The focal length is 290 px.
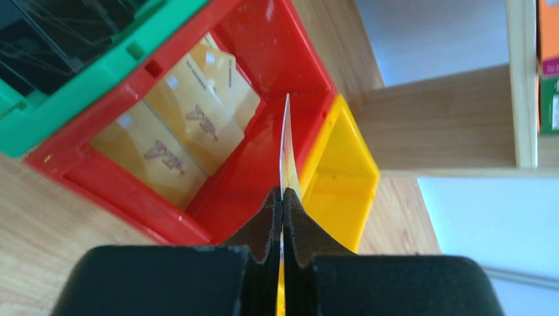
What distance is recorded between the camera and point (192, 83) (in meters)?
0.222

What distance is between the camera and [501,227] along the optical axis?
0.721 m

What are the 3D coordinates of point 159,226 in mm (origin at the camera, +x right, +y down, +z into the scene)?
(-74, 39, 168)

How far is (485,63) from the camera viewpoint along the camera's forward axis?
474mm

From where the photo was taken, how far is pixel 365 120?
43.9 cm

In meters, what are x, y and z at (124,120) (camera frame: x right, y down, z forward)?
(-0.104, -0.026, 0.184)

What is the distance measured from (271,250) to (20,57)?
0.172 metres

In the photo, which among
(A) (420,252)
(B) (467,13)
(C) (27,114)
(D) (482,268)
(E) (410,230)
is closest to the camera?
(C) (27,114)

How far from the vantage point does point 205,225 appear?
205mm

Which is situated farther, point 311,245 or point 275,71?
point 275,71

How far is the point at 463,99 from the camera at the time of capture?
36.6cm

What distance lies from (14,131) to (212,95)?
0.447 ft

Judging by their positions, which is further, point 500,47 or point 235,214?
point 500,47

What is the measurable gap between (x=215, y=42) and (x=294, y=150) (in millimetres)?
117

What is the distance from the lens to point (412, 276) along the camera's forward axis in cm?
3.1

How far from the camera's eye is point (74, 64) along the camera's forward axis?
165 mm

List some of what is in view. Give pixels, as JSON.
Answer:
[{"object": "yellow credit card", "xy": [286, 148]}]

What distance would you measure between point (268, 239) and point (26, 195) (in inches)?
5.98
